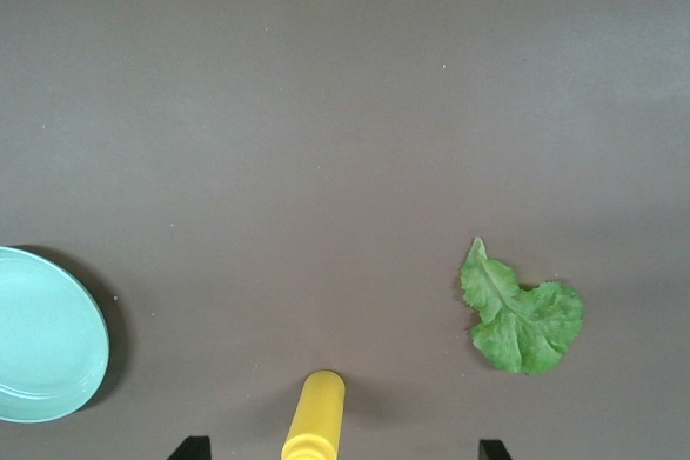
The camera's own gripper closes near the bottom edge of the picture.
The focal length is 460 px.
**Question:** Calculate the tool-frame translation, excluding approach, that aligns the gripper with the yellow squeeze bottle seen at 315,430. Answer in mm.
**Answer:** The sideways and vertical offset from the gripper's axis to the yellow squeeze bottle seen at 315,430 is 43 mm left and 95 mm down.

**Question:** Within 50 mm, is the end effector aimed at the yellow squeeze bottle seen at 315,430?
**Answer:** No

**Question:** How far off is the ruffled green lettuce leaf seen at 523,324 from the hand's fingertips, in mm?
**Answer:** The fingertips are 368 mm from the ruffled green lettuce leaf seen at 523,324.

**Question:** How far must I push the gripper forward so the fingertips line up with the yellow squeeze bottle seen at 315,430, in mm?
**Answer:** The yellow squeeze bottle seen at 315,430: 225 mm.

